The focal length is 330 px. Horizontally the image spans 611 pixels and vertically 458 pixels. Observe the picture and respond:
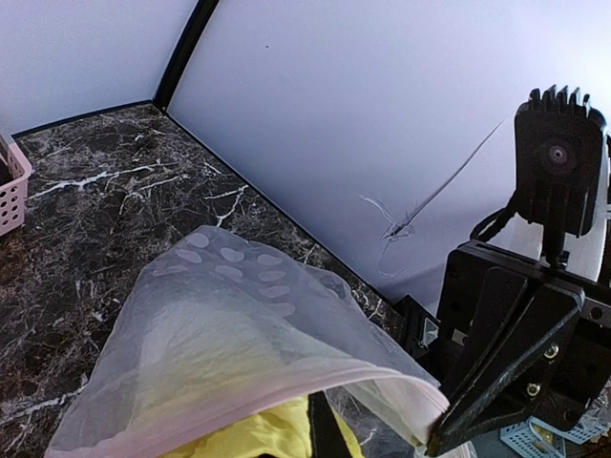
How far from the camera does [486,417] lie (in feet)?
0.311

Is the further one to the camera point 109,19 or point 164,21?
point 164,21

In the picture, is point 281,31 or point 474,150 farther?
point 281,31

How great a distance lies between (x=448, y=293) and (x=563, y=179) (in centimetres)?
8.5

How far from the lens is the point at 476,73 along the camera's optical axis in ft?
1.491

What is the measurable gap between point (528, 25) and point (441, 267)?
1.632 feet

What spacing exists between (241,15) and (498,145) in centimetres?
55.3

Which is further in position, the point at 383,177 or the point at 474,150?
the point at 383,177

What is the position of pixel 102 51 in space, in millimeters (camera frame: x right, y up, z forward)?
(-343, 315, 446)

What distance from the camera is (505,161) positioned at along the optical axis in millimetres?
495

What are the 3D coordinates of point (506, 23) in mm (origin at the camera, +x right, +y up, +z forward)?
(349, 345, 393)

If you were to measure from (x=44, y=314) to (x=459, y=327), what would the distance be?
37.3cm

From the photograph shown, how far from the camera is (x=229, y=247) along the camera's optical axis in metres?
0.467

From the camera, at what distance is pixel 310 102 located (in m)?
0.589

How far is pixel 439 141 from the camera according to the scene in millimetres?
532

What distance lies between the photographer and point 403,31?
1.545 feet

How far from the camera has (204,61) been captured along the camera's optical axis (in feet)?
2.066

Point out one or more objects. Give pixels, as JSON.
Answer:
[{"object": "bag", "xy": [240, 334]}]
